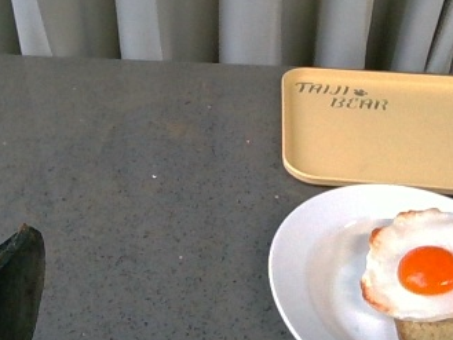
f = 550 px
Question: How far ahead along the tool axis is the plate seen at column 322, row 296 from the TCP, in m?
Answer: 0.201

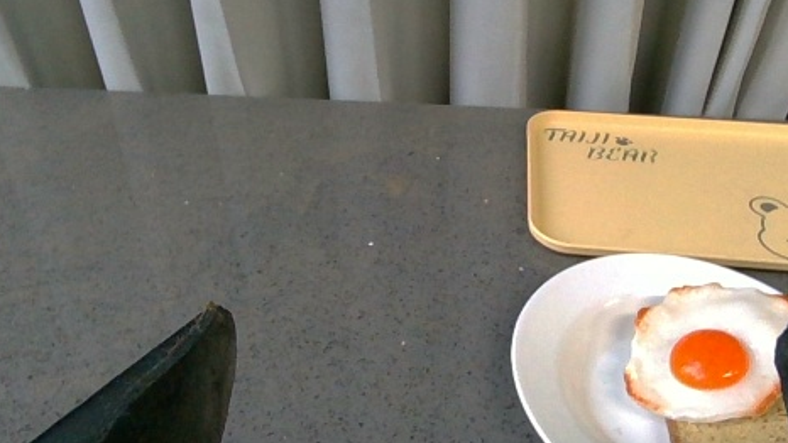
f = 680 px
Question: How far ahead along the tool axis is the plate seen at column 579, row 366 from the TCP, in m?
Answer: 0.220

